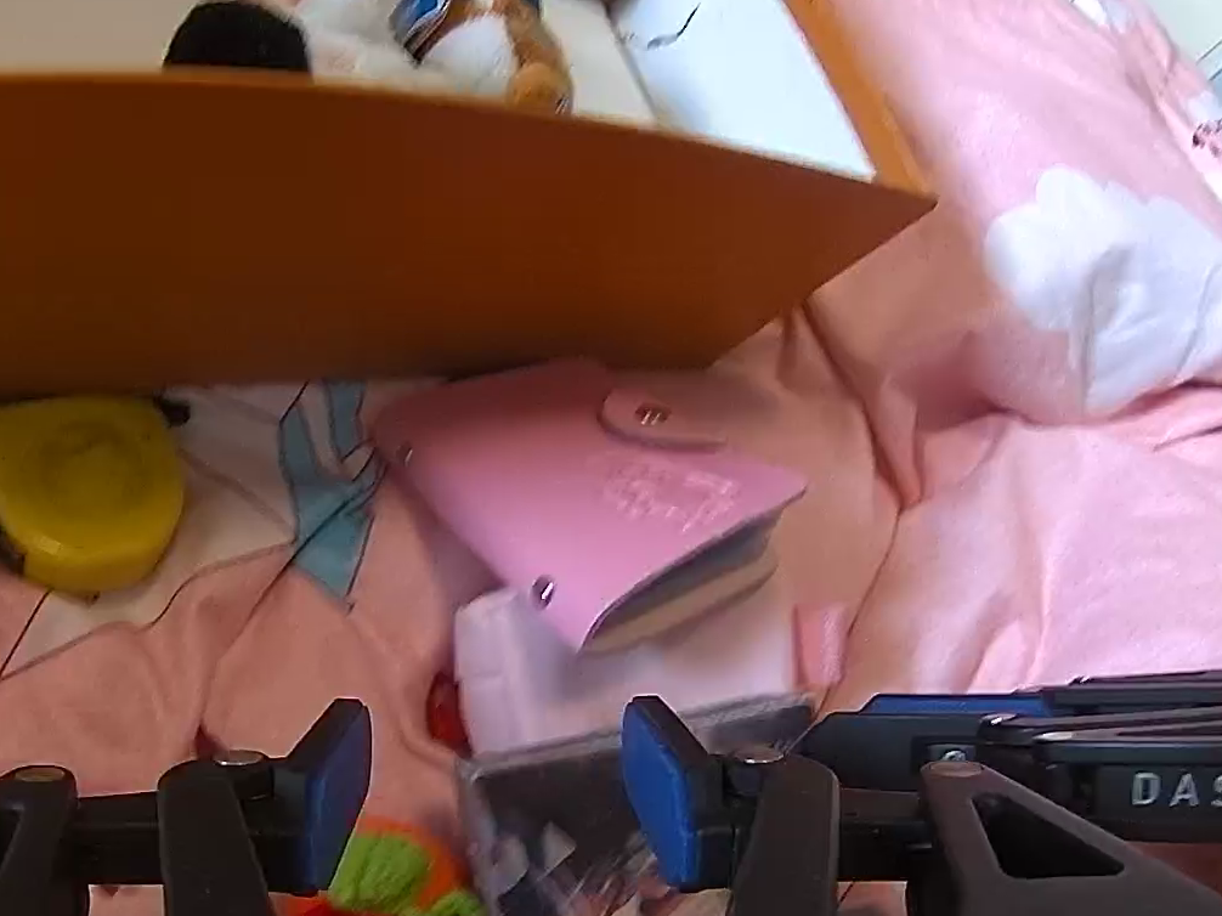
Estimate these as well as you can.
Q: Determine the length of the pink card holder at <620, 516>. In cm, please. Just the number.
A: 11.1
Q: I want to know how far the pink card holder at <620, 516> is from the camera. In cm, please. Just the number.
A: 22.0
